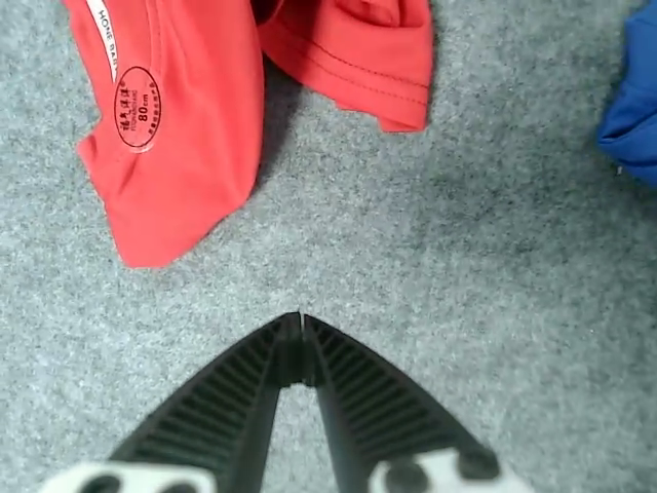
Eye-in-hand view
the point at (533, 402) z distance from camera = 0.21 m
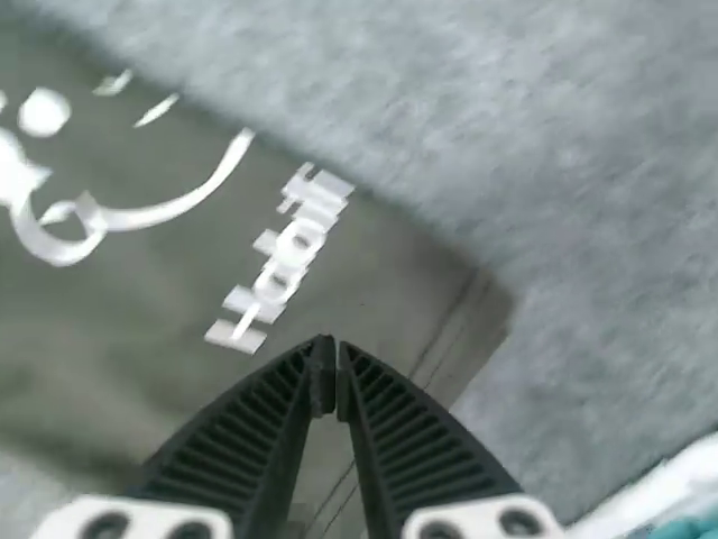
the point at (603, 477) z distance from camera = 0.21 m
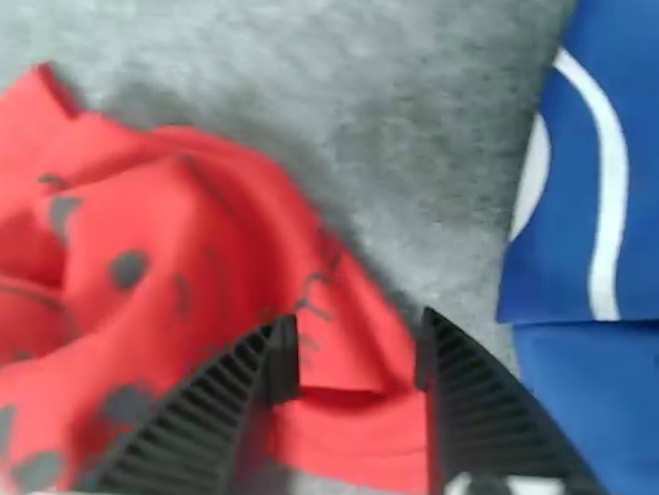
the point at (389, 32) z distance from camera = 0.16 m
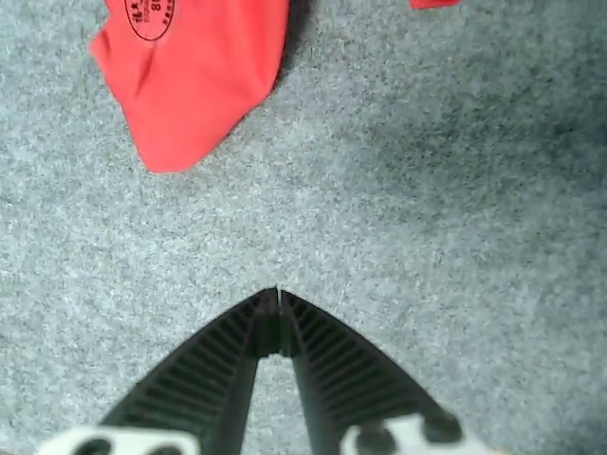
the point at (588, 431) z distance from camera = 0.20 m
